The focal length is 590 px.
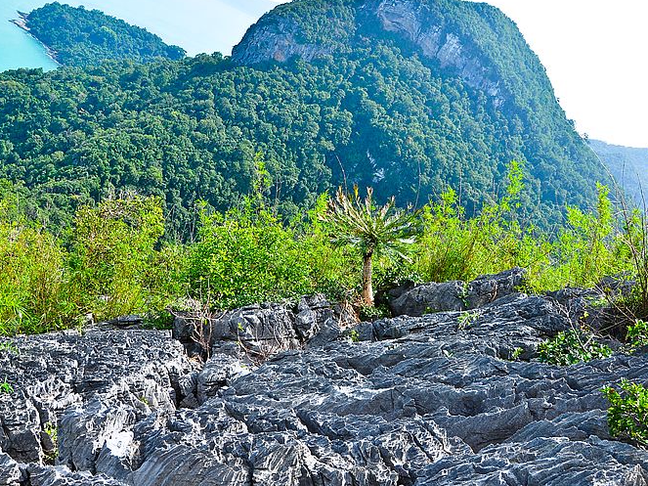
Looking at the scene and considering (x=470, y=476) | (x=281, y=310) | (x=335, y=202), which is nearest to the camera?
(x=470, y=476)

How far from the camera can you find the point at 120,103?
128 ft

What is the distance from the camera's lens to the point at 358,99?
155 feet

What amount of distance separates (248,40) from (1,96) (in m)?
28.4

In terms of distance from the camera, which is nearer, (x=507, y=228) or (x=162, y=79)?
(x=507, y=228)

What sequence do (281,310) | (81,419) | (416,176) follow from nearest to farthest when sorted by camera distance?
(81,419) < (281,310) < (416,176)

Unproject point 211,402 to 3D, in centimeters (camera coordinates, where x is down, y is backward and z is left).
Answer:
(107, -388, 75)

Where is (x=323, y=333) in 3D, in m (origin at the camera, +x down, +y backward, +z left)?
(0.90, -5.82, 0.01)

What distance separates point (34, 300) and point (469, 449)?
14.8 ft

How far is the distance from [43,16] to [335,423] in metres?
50.1

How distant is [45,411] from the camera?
3.57 meters

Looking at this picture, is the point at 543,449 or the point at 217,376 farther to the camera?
the point at 217,376

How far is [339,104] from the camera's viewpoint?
154 feet

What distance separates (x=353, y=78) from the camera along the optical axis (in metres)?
51.6

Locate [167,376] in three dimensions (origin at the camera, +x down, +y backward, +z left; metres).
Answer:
(1.03, -4.46, 1.20)

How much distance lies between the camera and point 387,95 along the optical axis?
159ft

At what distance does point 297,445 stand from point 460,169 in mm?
34521

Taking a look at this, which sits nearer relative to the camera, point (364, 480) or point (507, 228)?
point (364, 480)

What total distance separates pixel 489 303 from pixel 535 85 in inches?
2499

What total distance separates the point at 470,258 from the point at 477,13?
232ft

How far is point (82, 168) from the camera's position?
26.1 metres

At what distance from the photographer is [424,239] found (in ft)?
26.2

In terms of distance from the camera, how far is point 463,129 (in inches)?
1865
